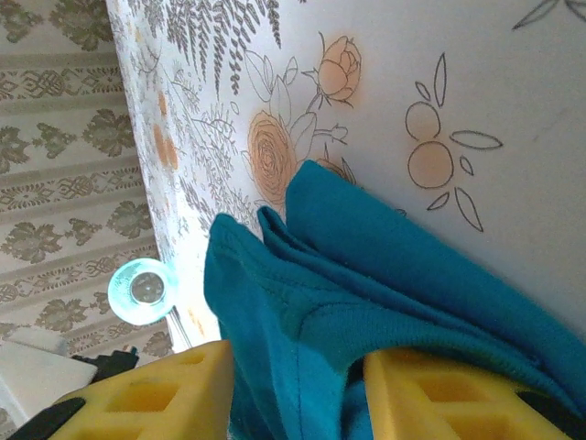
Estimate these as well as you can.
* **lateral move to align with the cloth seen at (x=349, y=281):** Right 1.3 cm.
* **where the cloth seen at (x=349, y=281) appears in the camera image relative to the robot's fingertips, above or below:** Above.
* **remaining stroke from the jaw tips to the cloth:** 1.1 cm.
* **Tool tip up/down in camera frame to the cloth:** Up.
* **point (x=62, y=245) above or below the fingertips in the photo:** Above.
